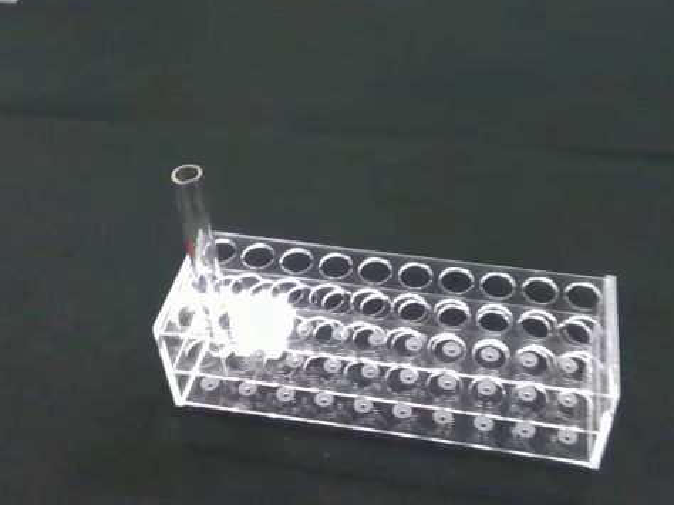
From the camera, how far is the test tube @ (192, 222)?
roughly 46.8 cm

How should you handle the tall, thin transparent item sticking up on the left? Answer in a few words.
Grip gently, lift straight up

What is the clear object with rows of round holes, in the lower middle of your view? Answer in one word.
Rack

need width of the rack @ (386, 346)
roughly 10.4 cm

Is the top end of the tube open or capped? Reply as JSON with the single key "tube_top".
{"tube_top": "open"}

